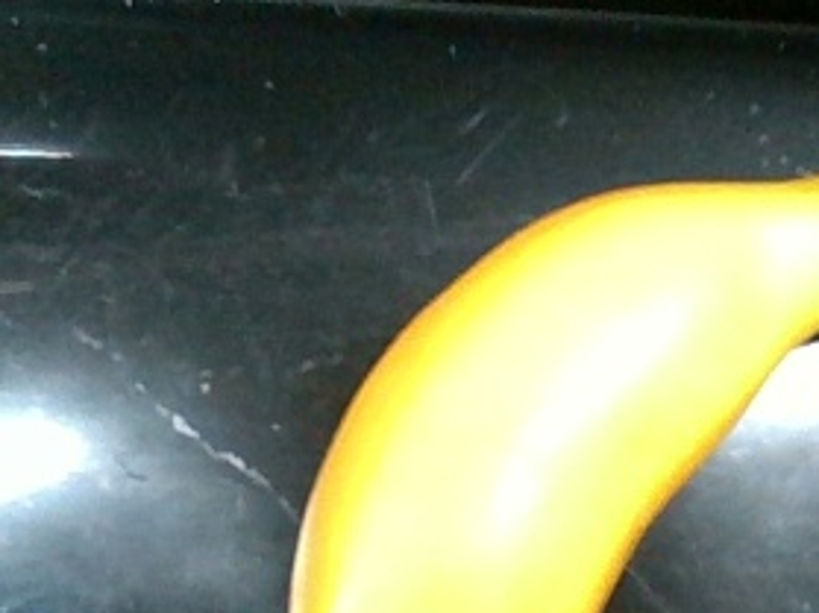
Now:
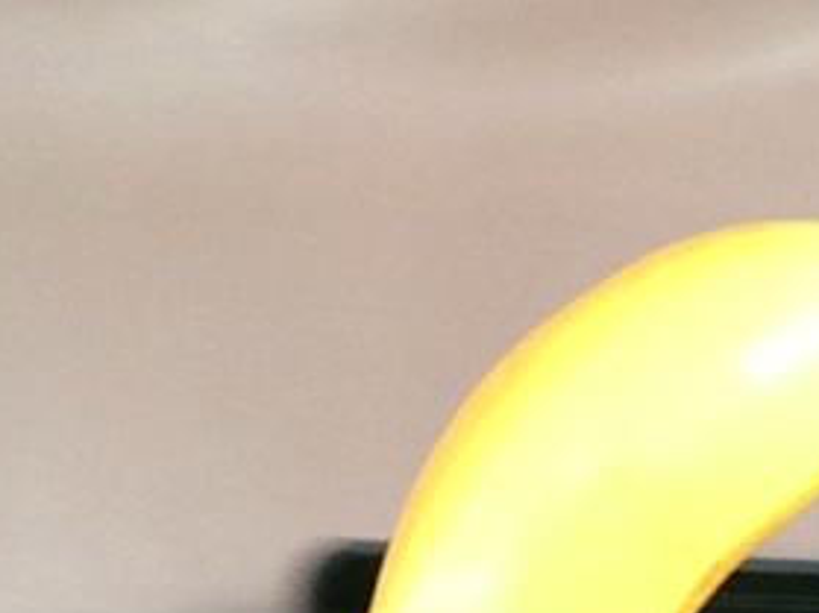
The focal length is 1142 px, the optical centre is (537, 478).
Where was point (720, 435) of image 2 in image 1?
moved
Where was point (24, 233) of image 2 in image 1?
out of view
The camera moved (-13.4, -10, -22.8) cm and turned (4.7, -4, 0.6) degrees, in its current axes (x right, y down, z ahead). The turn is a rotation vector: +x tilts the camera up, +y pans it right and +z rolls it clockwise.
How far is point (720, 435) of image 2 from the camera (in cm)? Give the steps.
In image 1: it moved, so can't triangulate
Depth by eye ~ 12.8 cm
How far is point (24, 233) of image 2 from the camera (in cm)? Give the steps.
In image 1: out of view, so can't triangulate
Depth by eye ~ 42.5 cm
